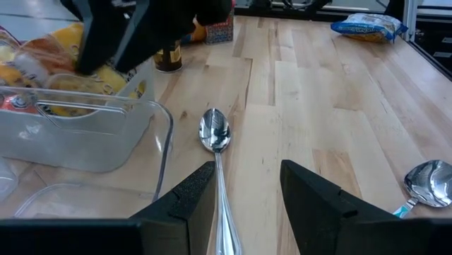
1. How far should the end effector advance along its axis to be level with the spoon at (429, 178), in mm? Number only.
101
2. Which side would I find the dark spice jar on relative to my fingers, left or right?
left
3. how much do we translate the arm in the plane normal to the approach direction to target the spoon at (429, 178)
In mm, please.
191 to the right and 68 down
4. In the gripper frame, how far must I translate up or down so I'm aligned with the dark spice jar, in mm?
39 up
